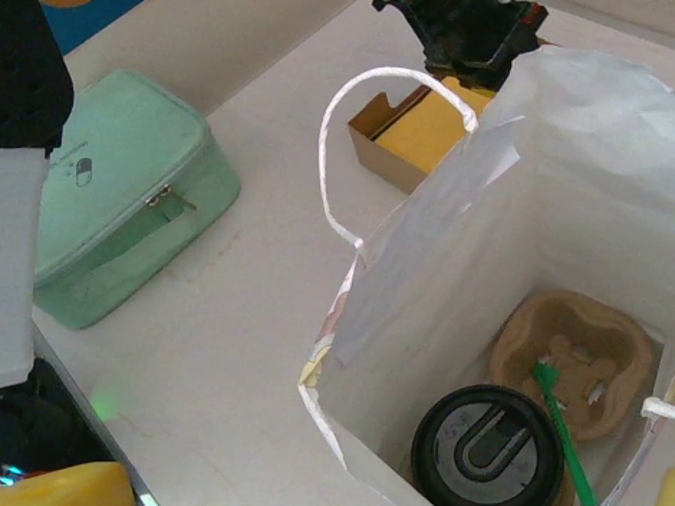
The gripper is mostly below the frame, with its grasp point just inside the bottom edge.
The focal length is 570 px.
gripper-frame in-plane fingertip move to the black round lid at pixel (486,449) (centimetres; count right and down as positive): 5.4, 15.4
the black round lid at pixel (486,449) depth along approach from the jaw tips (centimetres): 18.1
